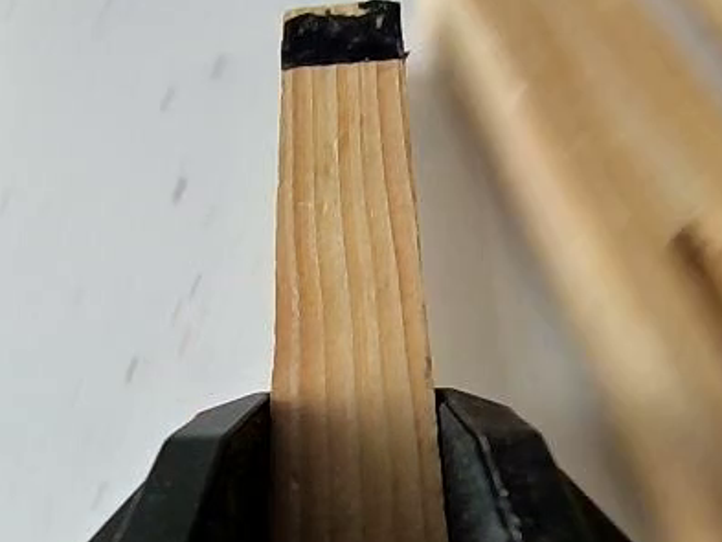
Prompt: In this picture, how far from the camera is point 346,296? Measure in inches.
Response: ~3.9 inches.

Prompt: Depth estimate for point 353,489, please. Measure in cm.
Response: ~8.0 centimetres.

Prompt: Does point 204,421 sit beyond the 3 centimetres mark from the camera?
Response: Yes.

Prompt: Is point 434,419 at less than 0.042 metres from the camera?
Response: No.

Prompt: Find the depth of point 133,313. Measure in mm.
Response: ~137 millimetres.

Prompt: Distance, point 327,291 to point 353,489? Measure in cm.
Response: ~3.6 centimetres.

